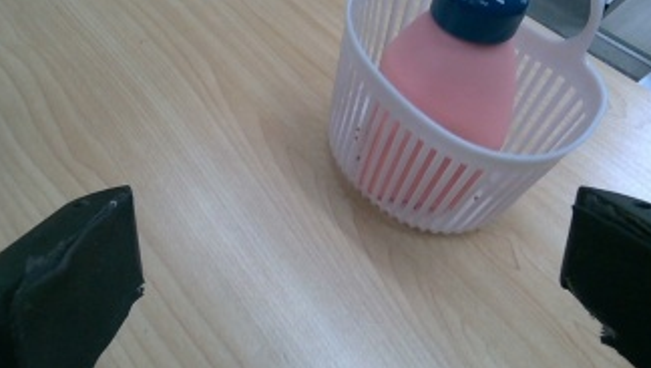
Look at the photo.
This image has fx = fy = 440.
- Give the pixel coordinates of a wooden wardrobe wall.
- wooden wardrobe wall not found
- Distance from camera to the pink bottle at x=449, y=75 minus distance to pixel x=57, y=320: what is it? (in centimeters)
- 12.8 cm
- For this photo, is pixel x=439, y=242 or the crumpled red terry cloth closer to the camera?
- can't see any crumpled red terry cloth
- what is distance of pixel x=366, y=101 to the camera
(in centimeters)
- 21.1 cm
